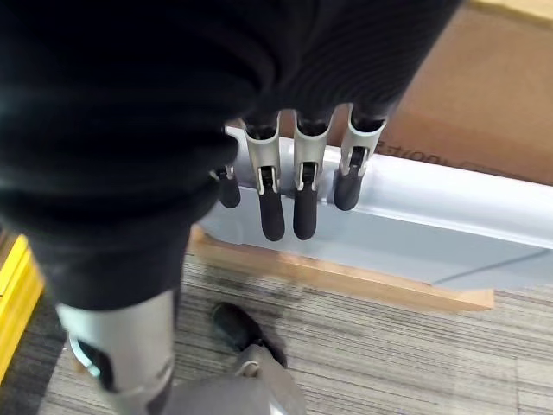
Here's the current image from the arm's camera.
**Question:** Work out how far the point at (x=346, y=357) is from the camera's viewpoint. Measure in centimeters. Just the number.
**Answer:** 53.4

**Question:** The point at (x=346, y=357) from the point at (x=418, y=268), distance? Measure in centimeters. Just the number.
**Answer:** 31.5

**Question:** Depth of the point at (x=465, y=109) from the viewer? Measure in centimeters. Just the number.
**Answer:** 14.9

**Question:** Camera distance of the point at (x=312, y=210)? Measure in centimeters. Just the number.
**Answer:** 16.8

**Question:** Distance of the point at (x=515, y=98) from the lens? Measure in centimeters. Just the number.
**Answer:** 13.5

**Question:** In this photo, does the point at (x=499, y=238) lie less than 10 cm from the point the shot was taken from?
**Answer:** No

